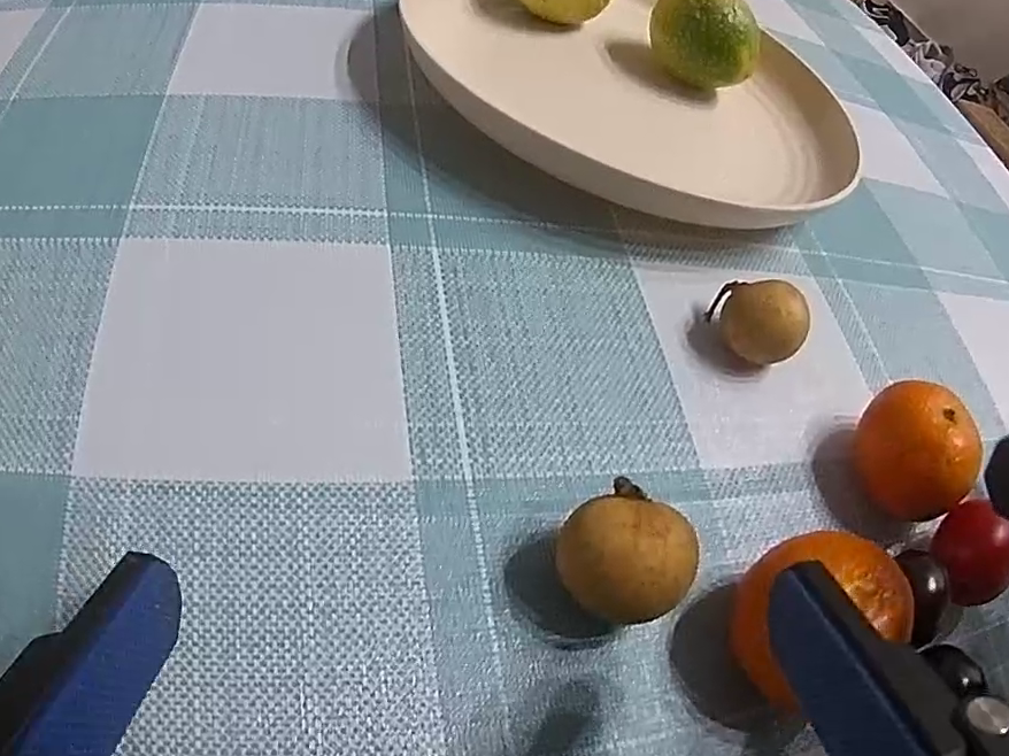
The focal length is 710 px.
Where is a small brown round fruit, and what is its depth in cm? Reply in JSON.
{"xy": [765, 321], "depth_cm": 18.5}
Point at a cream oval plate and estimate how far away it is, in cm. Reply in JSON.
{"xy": [769, 177], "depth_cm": 26.1}
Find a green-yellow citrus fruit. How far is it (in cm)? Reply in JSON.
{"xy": [702, 33], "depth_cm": 26.5}
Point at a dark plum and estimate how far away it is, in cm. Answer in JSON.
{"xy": [924, 596], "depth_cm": 13.6}
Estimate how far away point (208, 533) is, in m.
0.137
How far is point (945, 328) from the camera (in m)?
0.241
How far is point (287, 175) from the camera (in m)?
0.206
